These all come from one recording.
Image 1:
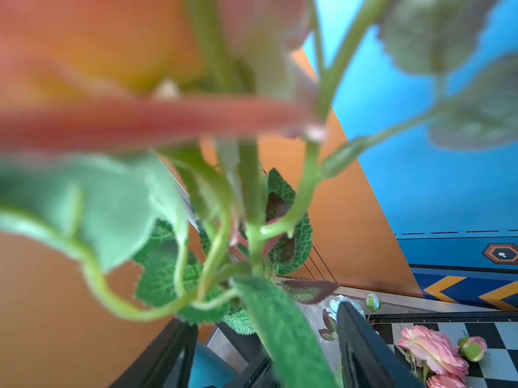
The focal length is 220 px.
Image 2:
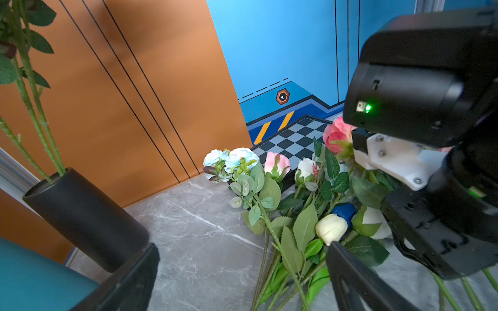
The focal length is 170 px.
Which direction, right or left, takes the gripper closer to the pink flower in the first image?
right
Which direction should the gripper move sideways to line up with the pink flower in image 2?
right
